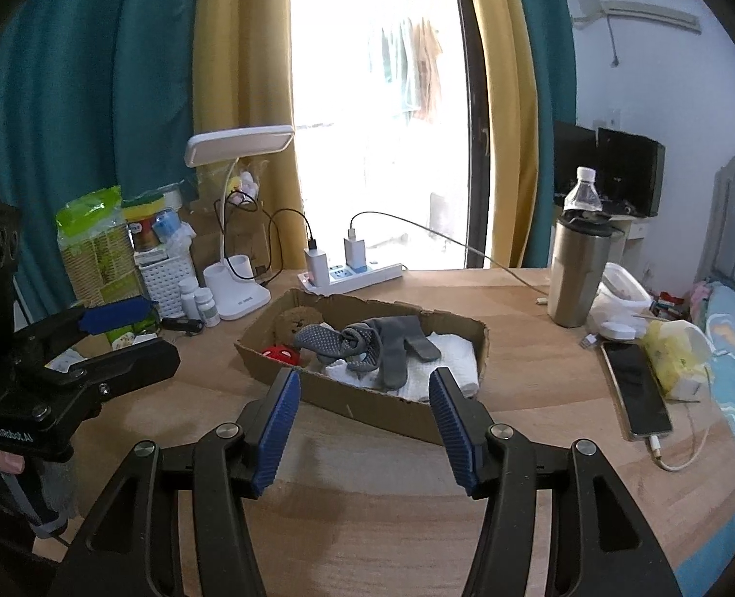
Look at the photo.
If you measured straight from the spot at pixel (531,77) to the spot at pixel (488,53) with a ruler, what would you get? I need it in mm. 178 mm
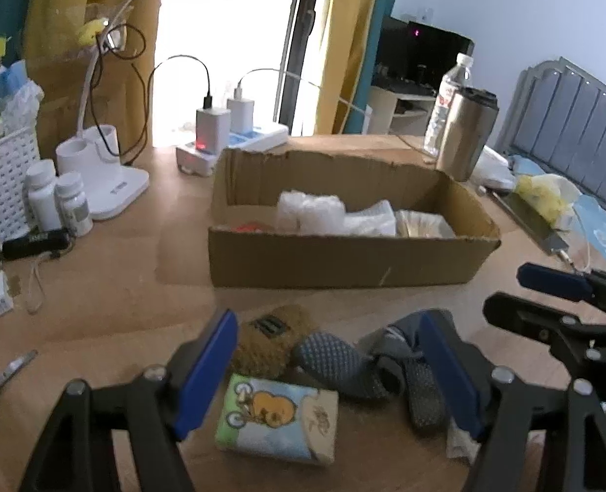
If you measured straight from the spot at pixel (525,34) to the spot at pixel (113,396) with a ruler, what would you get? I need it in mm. 2479 mm
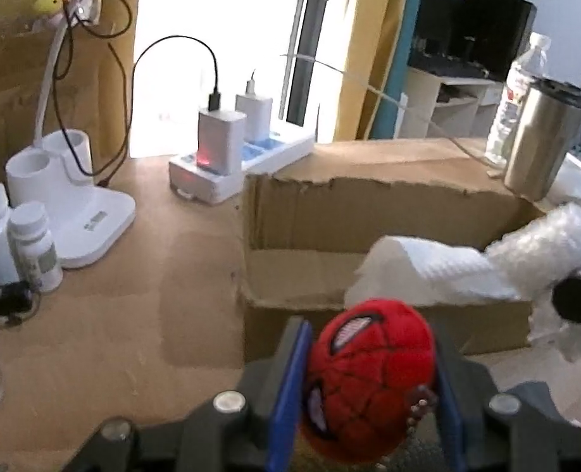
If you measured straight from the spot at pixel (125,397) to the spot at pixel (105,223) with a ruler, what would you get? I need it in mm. 162 mm
